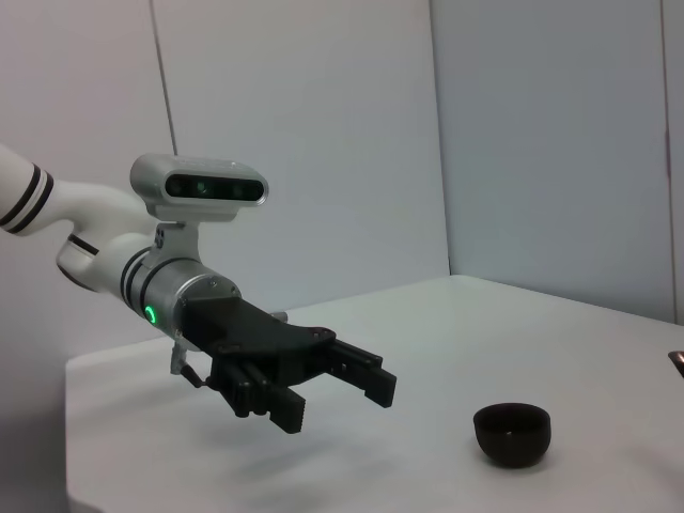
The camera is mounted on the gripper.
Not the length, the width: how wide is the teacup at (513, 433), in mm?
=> roughly 49 mm
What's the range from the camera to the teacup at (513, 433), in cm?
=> Close to 46.0 cm.
